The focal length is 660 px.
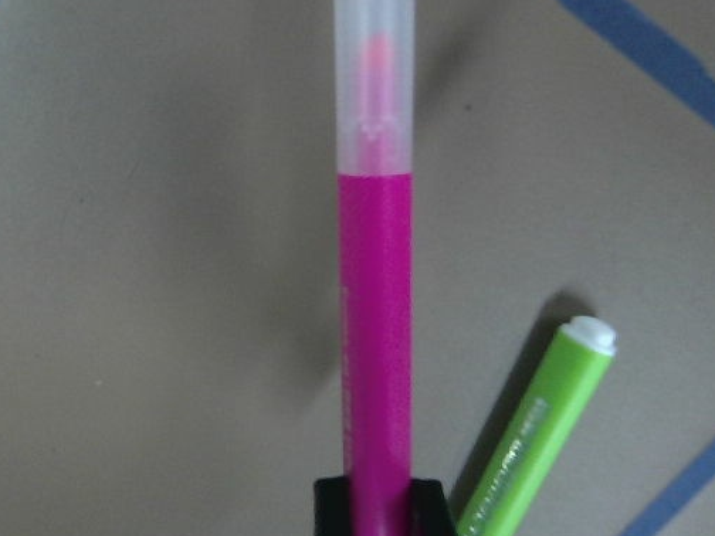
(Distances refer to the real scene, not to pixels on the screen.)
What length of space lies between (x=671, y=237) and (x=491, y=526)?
0.313ft

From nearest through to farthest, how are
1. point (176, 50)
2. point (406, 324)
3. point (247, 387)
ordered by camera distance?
1. point (406, 324)
2. point (176, 50)
3. point (247, 387)

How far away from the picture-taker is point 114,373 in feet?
0.612

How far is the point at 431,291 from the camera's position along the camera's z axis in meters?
0.181

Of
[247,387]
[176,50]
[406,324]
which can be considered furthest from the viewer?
[247,387]

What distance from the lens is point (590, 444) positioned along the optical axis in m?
0.196

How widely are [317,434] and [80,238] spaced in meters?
0.087

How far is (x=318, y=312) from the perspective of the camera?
182 millimetres

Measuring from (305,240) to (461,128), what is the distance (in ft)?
0.162

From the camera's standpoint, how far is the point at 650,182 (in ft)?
0.572

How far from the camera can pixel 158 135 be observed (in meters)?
0.168

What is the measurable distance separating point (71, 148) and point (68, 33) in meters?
0.028

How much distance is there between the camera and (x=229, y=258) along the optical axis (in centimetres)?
17.8

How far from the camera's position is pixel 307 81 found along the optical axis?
0.165 metres

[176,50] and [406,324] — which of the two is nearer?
[406,324]

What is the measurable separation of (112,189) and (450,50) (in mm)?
93

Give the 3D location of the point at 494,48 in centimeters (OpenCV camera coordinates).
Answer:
(3.3, -5.4, 16.4)

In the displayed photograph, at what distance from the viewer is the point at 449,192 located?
17.4cm

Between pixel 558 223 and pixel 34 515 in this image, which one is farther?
pixel 34 515

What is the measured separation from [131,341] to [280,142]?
0.070 m

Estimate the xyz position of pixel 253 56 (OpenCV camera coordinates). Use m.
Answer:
(-0.026, -0.052, 0.163)

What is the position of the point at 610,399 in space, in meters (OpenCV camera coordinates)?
(0.073, 0.038, 0.192)
